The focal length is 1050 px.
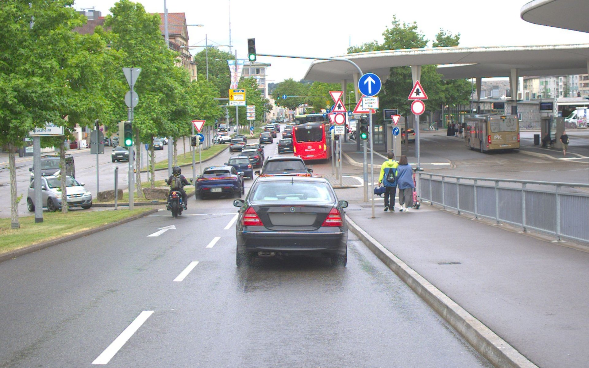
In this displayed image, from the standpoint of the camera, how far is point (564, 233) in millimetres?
17815

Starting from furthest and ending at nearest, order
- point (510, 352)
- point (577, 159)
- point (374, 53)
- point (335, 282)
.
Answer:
point (374, 53), point (577, 159), point (335, 282), point (510, 352)

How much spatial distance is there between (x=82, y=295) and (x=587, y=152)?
68.2 meters

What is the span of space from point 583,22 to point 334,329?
35.3 meters

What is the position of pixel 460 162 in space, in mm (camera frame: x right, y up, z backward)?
(11735, 1244, -73359)

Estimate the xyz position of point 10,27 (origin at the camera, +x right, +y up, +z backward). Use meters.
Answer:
(-6.72, 3.61, -25.02)

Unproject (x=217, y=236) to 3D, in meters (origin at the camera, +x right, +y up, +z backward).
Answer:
(-1.66, -1.24, -23.40)

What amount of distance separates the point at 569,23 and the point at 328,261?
31374mm

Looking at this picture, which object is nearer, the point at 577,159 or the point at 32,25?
the point at 32,25

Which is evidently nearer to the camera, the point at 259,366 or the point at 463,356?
the point at 259,366

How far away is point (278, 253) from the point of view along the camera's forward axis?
1490 cm

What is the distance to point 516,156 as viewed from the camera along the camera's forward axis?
79.0 m

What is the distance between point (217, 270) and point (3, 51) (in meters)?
12.4

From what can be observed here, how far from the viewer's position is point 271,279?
565 inches

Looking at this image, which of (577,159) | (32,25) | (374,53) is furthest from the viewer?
(374,53)

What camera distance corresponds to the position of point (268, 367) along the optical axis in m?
8.04

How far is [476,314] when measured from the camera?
10148 millimetres

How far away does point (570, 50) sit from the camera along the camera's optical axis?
235ft

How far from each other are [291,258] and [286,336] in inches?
224

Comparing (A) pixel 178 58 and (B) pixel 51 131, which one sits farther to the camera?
(A) pixel 178 58

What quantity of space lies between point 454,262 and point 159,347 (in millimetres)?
7161

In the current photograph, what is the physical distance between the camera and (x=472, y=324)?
9366 mm

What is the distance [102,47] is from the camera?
3272 cm
